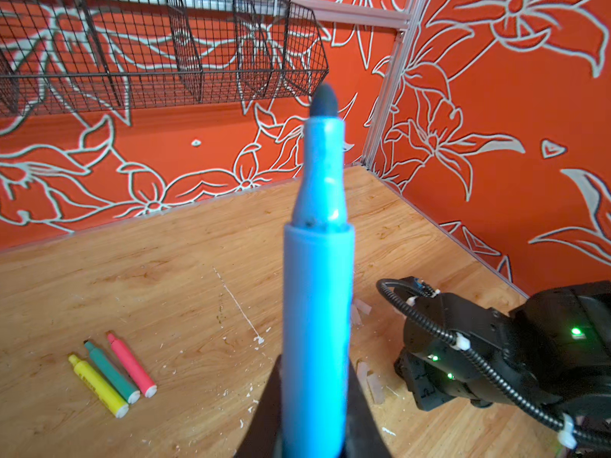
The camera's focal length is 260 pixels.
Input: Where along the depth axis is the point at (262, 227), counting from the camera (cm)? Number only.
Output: 61.5
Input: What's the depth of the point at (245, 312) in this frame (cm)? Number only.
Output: 46.1
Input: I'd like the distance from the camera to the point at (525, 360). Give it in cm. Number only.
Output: 22.7
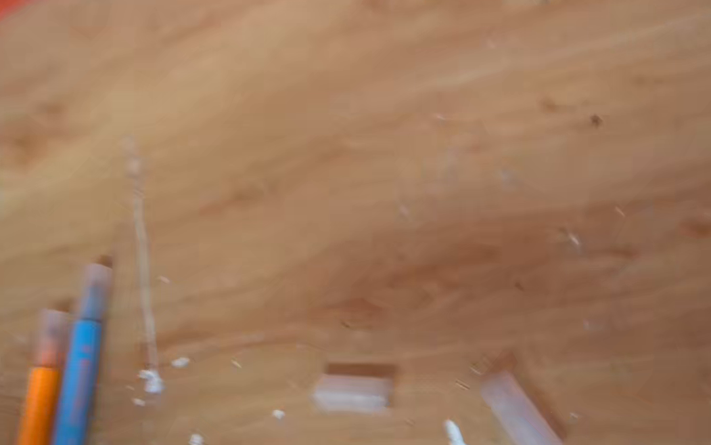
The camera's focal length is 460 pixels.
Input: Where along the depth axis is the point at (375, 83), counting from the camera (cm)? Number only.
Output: 28.7
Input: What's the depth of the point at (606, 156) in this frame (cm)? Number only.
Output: 23.9
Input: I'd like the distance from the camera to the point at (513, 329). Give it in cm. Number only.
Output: 21.8
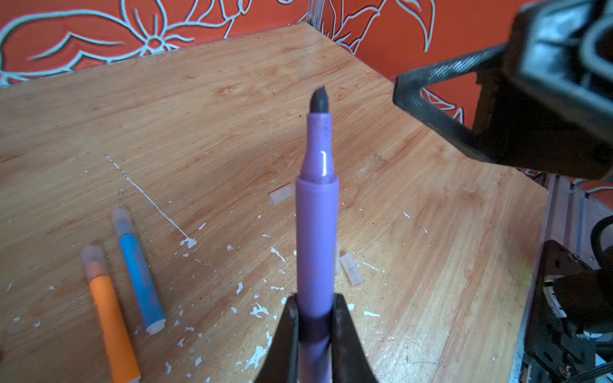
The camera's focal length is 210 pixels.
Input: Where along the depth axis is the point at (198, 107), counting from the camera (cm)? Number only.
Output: 36.7
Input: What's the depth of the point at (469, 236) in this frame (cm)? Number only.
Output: 33.0
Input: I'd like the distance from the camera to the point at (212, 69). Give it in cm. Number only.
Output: 43.0
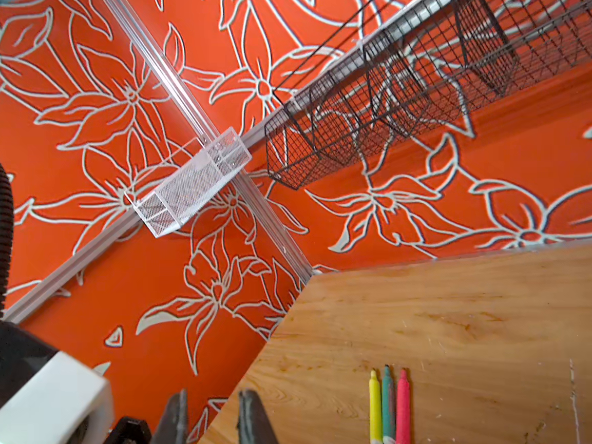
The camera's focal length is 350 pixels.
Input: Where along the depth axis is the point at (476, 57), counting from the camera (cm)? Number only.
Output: 53.9
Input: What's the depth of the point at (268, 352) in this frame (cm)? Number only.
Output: 80.1
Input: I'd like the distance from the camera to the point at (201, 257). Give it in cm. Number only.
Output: 82.4
